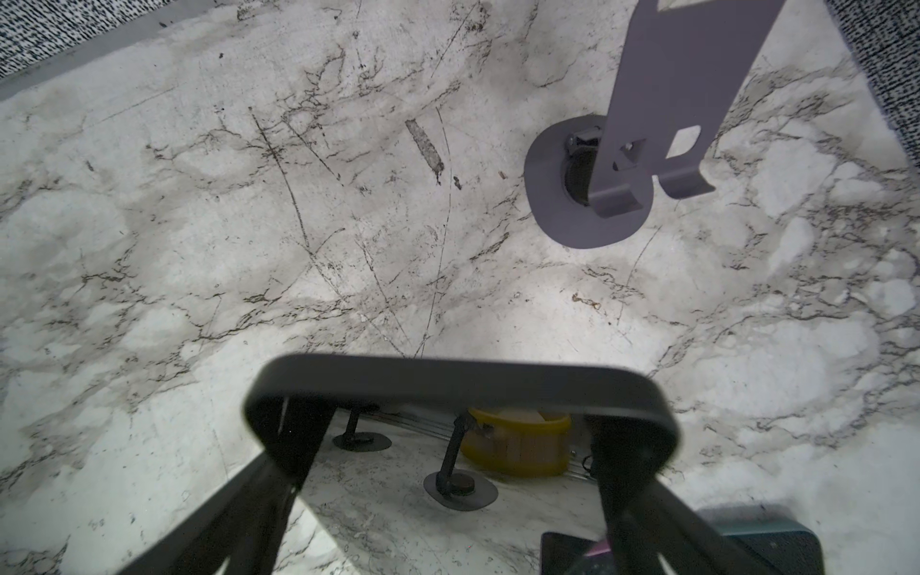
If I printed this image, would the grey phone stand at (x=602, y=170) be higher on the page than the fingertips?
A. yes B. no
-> A
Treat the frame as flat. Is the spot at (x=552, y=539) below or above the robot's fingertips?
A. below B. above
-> A
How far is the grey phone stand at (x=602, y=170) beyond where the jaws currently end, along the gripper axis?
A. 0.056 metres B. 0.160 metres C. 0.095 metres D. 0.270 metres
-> C
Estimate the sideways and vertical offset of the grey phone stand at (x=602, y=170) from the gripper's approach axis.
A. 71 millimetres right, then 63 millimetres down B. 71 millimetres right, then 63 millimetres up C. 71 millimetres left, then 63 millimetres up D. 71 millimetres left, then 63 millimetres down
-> B
